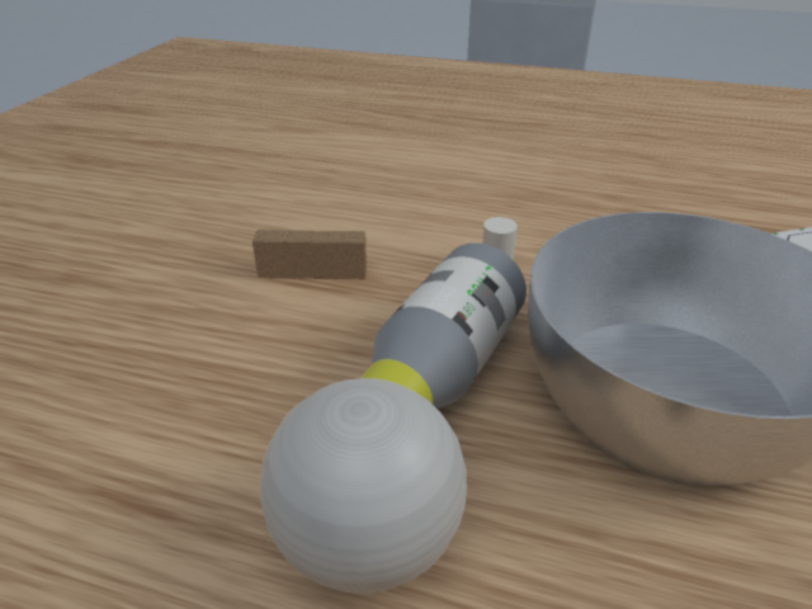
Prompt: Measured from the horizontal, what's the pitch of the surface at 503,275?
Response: 40 degrees

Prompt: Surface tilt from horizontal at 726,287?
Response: 72 degrees

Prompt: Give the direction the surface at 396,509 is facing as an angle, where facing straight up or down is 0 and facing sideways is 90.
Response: 52 degrees

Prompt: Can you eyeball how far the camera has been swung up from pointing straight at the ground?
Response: 54 degrees

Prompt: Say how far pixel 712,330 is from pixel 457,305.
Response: 14 centimeters

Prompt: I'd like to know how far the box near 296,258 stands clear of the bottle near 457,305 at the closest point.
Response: 5 centimeters

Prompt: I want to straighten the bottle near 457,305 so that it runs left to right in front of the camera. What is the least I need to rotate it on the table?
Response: 61 degrees

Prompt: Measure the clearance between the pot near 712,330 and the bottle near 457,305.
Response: 1 centimeter

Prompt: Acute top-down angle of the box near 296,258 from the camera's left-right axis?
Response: 1 degree

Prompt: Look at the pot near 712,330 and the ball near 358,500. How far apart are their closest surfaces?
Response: 5 centimeters

